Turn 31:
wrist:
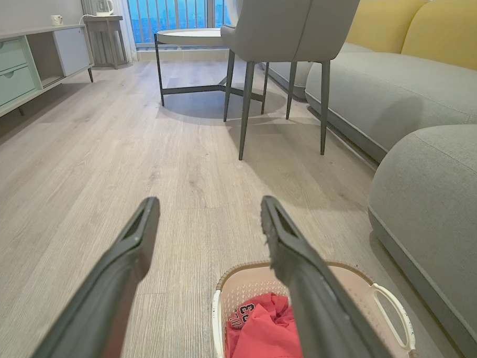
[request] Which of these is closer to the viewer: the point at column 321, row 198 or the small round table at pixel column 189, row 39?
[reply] the point at column 321, row 198
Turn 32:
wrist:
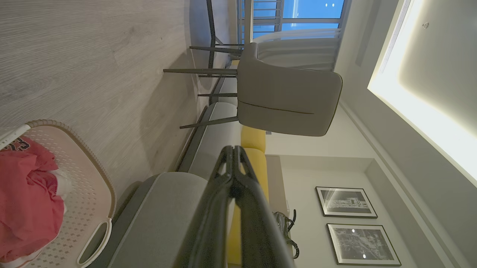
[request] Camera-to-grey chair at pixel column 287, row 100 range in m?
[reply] about 0.98 metres
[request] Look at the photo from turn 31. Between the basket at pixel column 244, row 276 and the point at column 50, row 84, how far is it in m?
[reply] about 1.90 metres
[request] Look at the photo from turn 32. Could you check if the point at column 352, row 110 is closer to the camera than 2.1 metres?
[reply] no
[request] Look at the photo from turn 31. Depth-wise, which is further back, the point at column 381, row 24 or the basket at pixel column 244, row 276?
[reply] the point at column 381, row 24
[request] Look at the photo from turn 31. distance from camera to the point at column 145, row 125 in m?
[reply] about 1.48 metres
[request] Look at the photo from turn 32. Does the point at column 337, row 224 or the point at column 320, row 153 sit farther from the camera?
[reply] the point at column 320, row 153
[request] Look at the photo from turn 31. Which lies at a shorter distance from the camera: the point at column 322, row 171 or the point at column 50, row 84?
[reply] the point at column 322, row 171
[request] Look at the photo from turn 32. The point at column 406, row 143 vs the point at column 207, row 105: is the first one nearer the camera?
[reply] no
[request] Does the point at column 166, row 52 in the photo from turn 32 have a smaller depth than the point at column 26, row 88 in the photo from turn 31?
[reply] yes
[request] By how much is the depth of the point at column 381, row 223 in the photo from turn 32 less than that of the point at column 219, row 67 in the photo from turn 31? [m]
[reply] 0.88 metres
